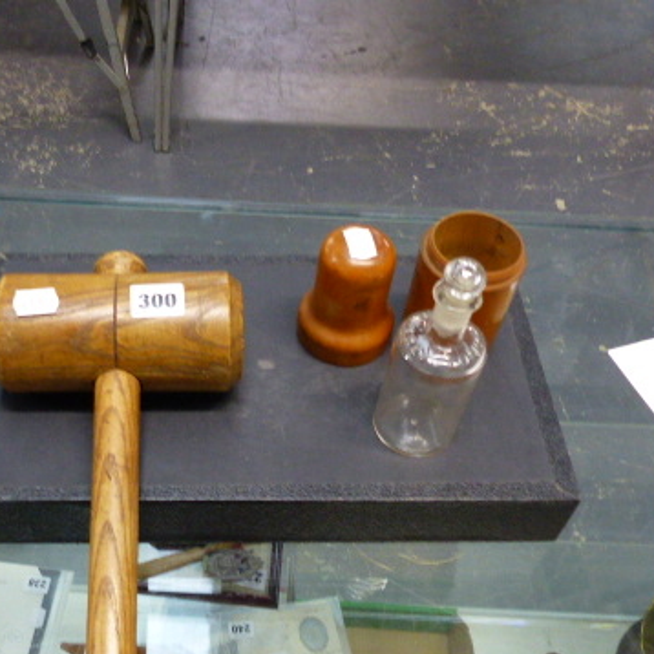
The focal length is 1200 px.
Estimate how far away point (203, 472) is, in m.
0.969
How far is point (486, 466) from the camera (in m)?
0.981
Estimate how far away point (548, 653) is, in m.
1.098
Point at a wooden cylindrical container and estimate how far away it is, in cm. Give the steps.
Location: (481, 249)
Endpoints: (417, 254), (523, 271)
Span in the image = sqrt((523 - 417)^2 + (271 - 254)^2) = 107 px
Physical span: about 8.6 cm
Depth = focal length * physical span / span in the image = 1200 * 8.6 / 107 = 96.4 cm
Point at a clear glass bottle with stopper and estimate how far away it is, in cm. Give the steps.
Location: (433, 366)
Endpoints: (404, 453), (472, 260)
Span in the image = sqrt((472 - 404)^2 + (453 - 260)^2) = 205 px
Physical span: about 16.1 cm
Depth = focal length * physical span / span in the image = 1200 * 16.1 / 205 = 94.2 cm
